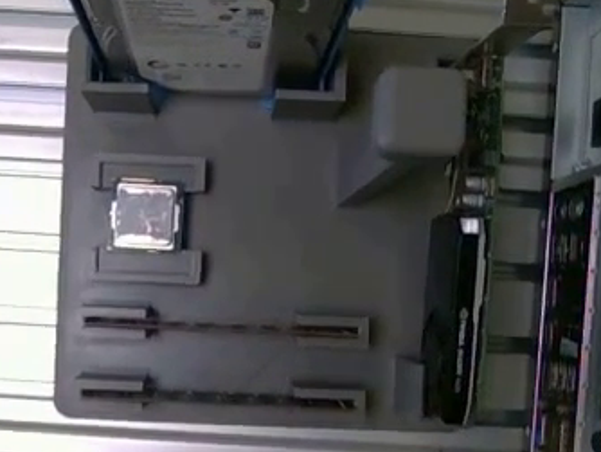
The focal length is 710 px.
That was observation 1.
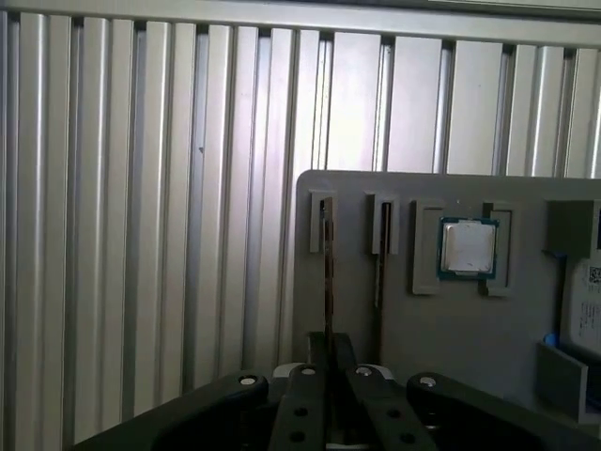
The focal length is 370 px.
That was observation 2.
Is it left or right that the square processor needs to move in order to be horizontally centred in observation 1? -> right
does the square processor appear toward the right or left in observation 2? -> right
